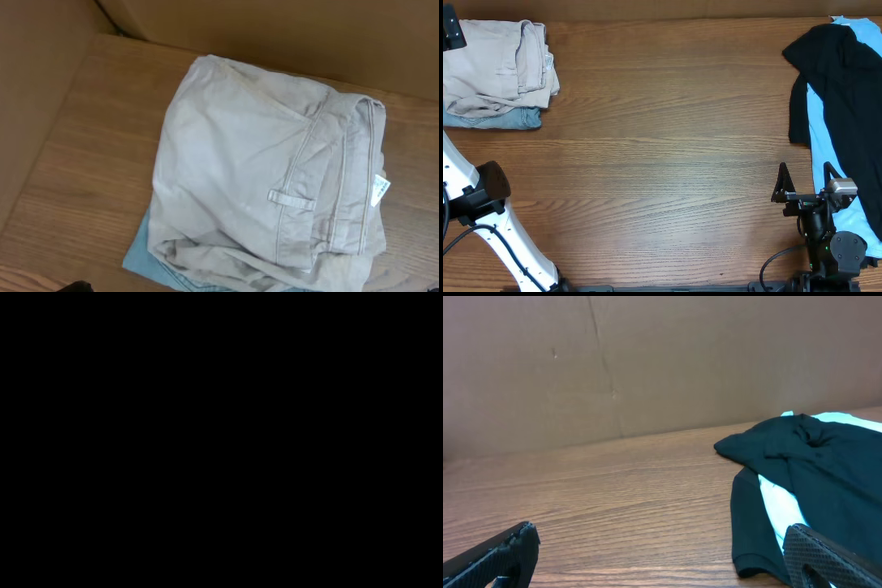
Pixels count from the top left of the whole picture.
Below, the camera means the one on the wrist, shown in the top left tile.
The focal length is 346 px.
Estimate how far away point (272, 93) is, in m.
0.411
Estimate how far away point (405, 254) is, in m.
0.445
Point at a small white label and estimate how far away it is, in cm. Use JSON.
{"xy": [381, 189], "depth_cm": 42.0}
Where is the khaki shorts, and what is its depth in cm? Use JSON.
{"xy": [259, 179], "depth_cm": 40.1}
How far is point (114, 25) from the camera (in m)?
0.570
